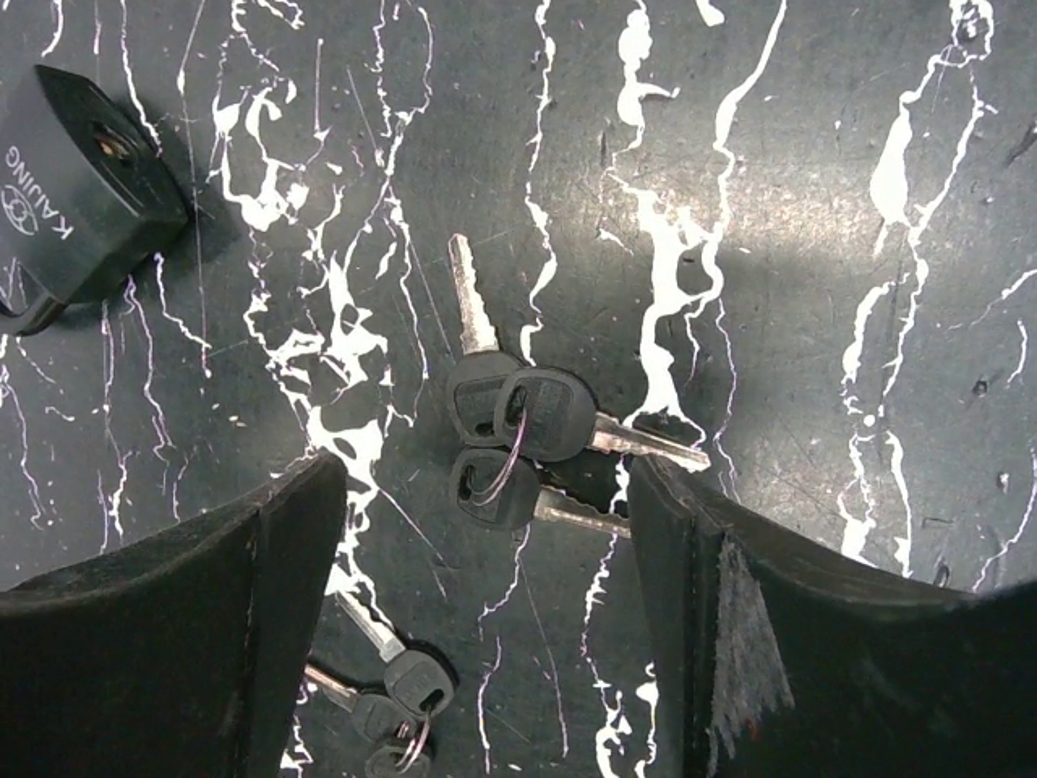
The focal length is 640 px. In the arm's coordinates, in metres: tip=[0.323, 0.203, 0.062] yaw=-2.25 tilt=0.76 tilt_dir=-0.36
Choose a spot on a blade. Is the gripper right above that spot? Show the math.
Blade: pixel (477, 331)
Going straight down, the gripper lands at: (522, 434)
Gap right in the picture ≈ -0.017 m
Gap up in the picture ≈ 0.029 m
Picture right, in the arm's axes = (cos(yaw), sin(yaw)) = (cos(-2.25), sin(-2.25)) = (-0.628, -0.778)
Picture up, in the arm's axes = (-sin(yaw), cos(yaw)) = (0.778, -0.628)
Move = gap right * picture right + gap up * picture up = -0.017 * (-0.628, -0.778) + 0.029 * (0.778, -0.628) = (0.033, -0.005) m
Goal = tip + move = (0.323, 0.203) + (0.033, -0.005) = (0.356, 0.198) m
Length of the move = sqrt(0.033^2 + (-0.005)^2) = 0.033 m
Lined up (within 0.02 m)? 0.033 >= 0.02, so no
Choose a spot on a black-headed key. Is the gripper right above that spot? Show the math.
Black-headed key: pixel (480, 371)
Going straight down, the gripper lands at: (522, 434)
Gap right in the picture ≈ -0.015 m
Gap up in the picture ≈ 0.017 m
Picture right, in the arm's axes = (cos(yaw), sin(yaw)) = (cos(-2.25), sin(-2.25)) = (-0.628, -0.778)
Picture up, in the arm's axes = (-sin(yaw), cos(yaw)) = (0.778, -0.628)
Move = gap right * picture right + gap up * picture up = -0.015 * (-0.628, -0.778) + 0.017 * (0.778, -0.628) = (0.023, 0.001) m
Goal = tip + move = (0.323, 0.203) + (0.023, 0.001) = (0.346, 0.204) m
Length of the move = sqrt(0.023^2 + 0.001^2) = 0.023 m
Lined up (within 0.02 m)? 0.023 >= 0.02, so no
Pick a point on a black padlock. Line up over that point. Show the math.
Black padlock: pixel (91, 201)
Going straight down, the gripper lands at: (522, 434)
Gap right in the picture ≈ -0.125 m
Gap up in the picture ≈ 0.066 m
Picture right, in the arm's axes = (cos(yaw), sin(yaw)) = (cos(-2.25), sin(-2.25)) = (-0.628, -0.778)
Picture up, in the arm's axes = (-sin(yaw), cos(yaw)) = (0.778, -0.628)
Move = gap right * picture right + gap up * picture up = -0.125 * (-0.628, -0.778) + 0.066 * (0.778, -0.628) = (0.130, 0.056) m
Goal = tip + move = (0.323, 0.203) + (0.130, 0.056) = (0.453, 0.259) m
Length of the move = sqrt(0.130^2 + 0.056^2) = 0.142 m
Lined up to begin with (within 0.02 m)? 0.142 >= 0.02, so no
